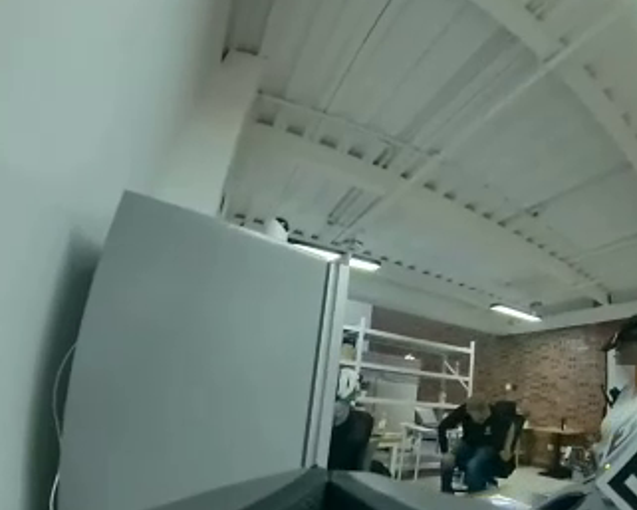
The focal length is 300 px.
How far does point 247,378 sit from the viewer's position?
0.603 meters

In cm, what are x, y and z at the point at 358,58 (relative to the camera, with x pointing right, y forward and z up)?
(25.4, 187.0, 131.9)

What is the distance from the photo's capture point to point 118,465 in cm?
42.0

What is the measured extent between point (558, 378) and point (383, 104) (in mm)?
5066

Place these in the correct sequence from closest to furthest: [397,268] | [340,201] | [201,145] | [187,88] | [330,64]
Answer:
1. [187,88]
2. [201,145]
3. [330,64]
4. [340,201]
5. [397,268]

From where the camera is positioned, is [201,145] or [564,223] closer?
[201,145]

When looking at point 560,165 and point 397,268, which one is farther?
point 397,268

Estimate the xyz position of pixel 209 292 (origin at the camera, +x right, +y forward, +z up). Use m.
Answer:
(-0.236, 0.621, -0.077)

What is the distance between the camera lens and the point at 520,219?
305.4 centimetres

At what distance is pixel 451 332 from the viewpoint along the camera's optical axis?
16.426 ft

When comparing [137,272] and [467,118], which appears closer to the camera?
[137,272]

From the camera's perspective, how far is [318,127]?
2512 millimetres

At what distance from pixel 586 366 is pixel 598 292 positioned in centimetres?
123.0

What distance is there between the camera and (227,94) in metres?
1.723

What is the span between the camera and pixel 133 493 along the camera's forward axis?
1.351 feet

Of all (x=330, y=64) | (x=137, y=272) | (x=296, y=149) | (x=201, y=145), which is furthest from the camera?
(x=296, y=149)

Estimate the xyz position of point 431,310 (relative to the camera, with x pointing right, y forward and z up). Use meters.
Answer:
(1.923, 4.804, -0.901)

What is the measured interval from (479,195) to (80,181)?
3.188m

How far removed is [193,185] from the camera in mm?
1489

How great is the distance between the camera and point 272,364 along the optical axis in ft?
2.095

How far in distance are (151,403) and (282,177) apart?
294.1 cm

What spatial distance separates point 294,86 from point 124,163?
1.670 meters

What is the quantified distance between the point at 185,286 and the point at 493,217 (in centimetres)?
346.8
